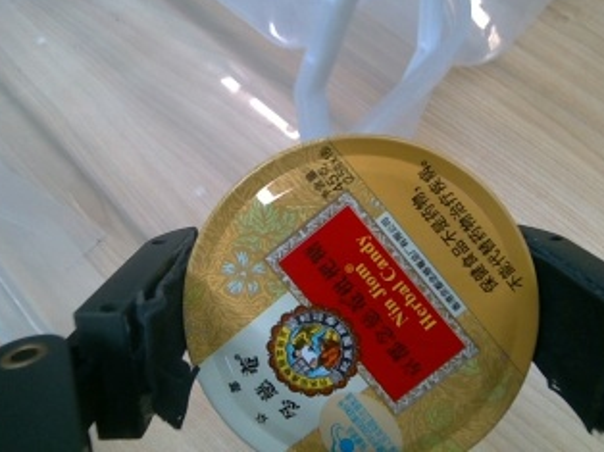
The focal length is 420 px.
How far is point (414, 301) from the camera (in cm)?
7.4
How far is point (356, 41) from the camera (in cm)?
27.1
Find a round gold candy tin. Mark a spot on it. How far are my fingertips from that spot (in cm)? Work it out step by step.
Where the fingertips would meet: pixel (349, 253), depth ~ 11.2 cm
Round gold candy tin: pixel (360, 293), depth ~ 7.4 cm
Forward = object depth - fingertip depth = 7.4 - 11.2 = -3.8 cm
Right of the fingertips ~ -0.1 cm
Down from the fingertips ~ 0.4 cm
Total distance = sqrt(forward**2 + right**2 + down**2) = sqrt((-3.8)**2 + (-0.1)**2 + 0.4**2) = 3.8 cm
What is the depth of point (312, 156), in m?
0.074
